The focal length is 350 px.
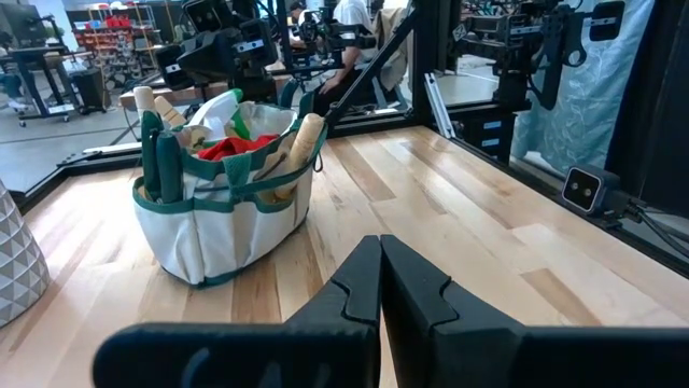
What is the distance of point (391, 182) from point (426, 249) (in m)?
0.174

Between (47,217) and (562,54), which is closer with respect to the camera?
(47,217)

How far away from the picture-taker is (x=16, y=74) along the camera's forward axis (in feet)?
12.568

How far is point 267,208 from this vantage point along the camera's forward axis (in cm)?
31.9

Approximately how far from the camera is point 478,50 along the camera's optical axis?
86.0 cm

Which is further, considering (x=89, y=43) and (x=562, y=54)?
(x=89, y=43)

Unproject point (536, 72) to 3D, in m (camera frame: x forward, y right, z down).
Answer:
(0.853, 0.469, -0.307)

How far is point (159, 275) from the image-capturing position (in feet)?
1.233

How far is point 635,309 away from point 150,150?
42.6 cm

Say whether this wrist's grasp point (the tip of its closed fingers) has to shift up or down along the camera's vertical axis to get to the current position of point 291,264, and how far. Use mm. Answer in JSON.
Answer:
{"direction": "down", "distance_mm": 54}

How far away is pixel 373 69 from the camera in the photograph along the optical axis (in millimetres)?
742

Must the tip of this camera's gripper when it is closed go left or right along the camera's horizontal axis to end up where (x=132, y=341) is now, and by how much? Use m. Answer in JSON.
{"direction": "left", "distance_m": 0.031}

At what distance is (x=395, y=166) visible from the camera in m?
0.593

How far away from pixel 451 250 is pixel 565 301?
0.373 ft

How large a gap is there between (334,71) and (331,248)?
2.099 metres

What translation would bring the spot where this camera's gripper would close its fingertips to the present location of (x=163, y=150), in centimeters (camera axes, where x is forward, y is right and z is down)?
(16.0, -15.3, -5.6)

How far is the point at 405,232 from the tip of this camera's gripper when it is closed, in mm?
314

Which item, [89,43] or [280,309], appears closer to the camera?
[280,309]

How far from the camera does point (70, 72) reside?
375.4cm

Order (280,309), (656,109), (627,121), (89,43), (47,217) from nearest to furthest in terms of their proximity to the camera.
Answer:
(280,309)
(47,217)
(656,109)
(627,121)
(89,43)

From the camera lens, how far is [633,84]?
2.208 meters

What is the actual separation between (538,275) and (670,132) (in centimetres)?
247.7

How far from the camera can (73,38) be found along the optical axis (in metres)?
3.642

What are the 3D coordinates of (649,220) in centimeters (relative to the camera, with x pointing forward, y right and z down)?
(35.6, 31.3, 2.4)

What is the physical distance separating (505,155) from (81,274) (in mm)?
906

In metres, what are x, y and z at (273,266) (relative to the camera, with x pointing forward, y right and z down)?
(0.376, -0.078, 0.075)

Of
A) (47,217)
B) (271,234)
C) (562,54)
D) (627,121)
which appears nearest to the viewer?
(271,234)
